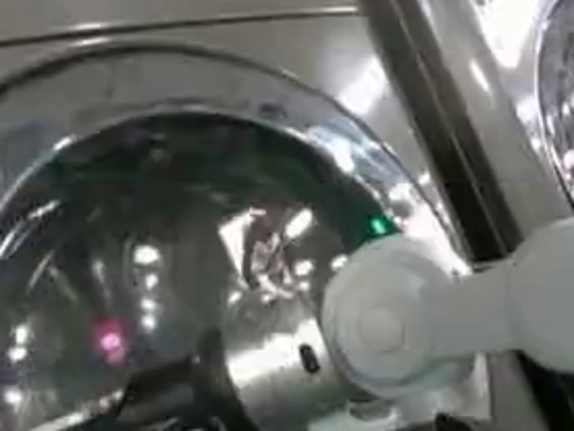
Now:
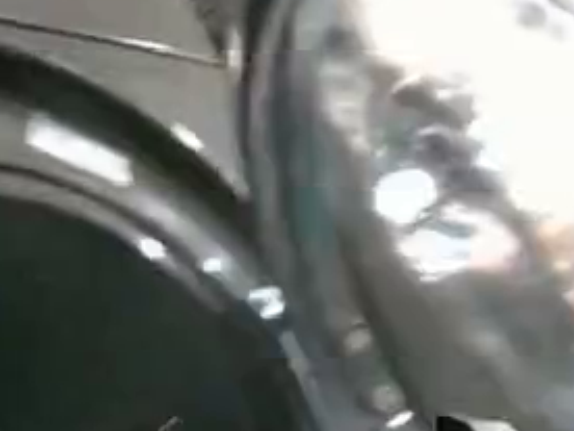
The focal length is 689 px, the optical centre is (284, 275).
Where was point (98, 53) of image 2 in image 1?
[248, 30]
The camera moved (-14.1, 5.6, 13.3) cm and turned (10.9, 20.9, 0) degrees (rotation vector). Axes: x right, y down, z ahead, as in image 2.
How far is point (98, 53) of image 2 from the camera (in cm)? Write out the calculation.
Same point in image 1: (248, 30)
Lens distortion: small
Without the rotation = (248, 30) rotated by (-10.9, -20.9, 0) degrees = (-13, 156)
Parallax in x = -13 - 98 = -111 px
Pixels from centre = -13 - 284 = -297 px
Depth = (focal length * move right - pixels from centre * move ahead) / parallax = (689 * (-14.1) - (-297) * 13.3) / (-111) = (-9714.9 - (-3950.1)) / (-111) = -5764.8 / (-111) = 51.9 cm
